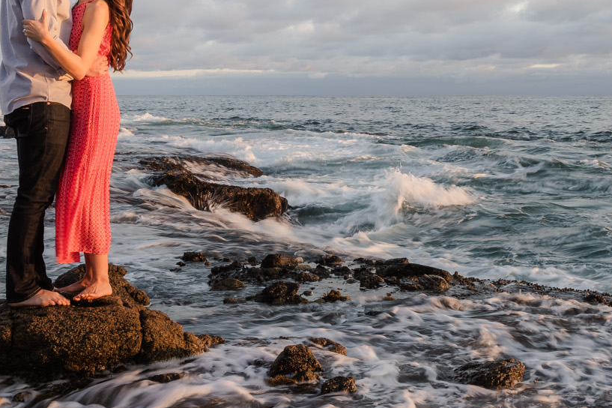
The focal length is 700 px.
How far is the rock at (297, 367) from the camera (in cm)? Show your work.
Edges: (268, 368), (321, 368)
Real span ≈ 33.0 cm
Span in the image = 321 − 268 = 53 px
Depth = focal length × real span / span in the image = 700 × 33.0 / 53 = 435.8 cm
